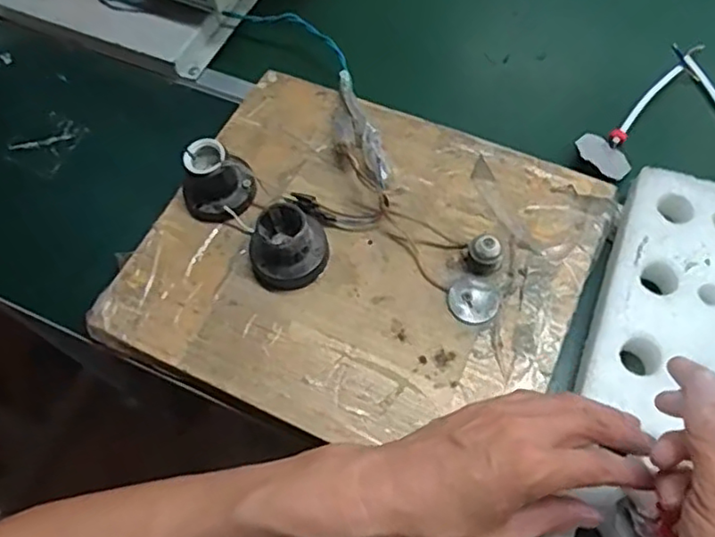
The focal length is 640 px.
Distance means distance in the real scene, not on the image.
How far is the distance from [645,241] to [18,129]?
561 millimetres

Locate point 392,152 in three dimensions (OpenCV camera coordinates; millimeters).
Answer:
(29, -97, 527)

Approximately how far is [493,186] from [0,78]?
50.3cm

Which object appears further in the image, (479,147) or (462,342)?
(479,147)

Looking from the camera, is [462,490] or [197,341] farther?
[197,341]

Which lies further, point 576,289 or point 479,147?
point 479,147

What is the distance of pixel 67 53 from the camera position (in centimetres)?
63.3

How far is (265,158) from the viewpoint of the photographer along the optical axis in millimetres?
547

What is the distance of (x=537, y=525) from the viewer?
359 millimetres

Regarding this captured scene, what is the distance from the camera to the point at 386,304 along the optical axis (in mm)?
478

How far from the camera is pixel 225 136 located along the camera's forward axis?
0.558m

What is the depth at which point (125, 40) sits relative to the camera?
61.9 centimetres

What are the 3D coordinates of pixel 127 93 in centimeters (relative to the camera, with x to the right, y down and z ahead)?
(-22.4, -17.1, 61.6)

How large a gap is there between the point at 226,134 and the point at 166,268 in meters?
0.136

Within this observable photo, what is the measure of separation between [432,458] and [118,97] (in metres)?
0.469

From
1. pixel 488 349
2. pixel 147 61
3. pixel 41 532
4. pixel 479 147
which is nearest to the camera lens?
pixel 41 532

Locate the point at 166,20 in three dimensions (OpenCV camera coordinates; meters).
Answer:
(-0.186, -0.241, 0.613)

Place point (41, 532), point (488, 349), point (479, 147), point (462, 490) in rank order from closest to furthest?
point (462, 490) → point (41, 532) → point (488, 349) → point (479, 147)

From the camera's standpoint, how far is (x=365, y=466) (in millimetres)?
358

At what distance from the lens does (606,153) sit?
543mm

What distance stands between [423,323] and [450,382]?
4.7 cm

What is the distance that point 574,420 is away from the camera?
0.361 meters

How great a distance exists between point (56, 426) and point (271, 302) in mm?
987
